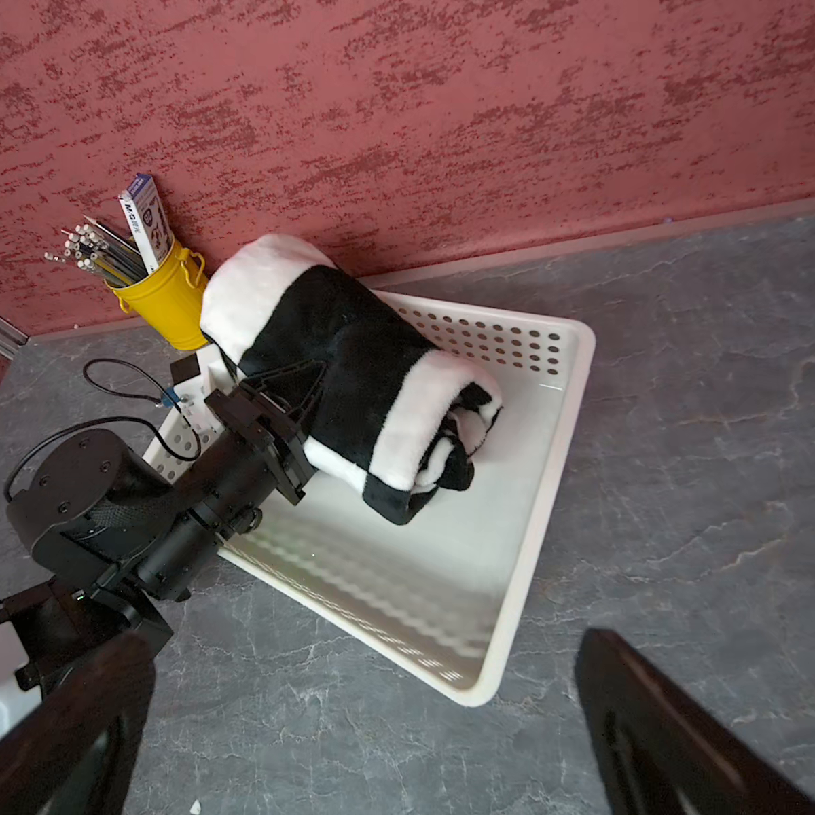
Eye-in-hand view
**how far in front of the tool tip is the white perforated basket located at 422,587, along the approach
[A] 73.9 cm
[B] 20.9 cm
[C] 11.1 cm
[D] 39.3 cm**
B

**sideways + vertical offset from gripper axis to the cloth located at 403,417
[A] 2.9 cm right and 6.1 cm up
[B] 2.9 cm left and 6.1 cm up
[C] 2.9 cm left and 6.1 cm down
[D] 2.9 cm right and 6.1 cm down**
D

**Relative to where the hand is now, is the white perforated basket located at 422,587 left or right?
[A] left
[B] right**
B

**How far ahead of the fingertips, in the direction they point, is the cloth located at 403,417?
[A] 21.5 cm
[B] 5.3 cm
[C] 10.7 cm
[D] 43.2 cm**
A

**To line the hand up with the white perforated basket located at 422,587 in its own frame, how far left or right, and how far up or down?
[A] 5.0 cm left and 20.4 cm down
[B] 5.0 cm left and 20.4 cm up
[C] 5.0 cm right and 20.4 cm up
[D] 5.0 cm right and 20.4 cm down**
D

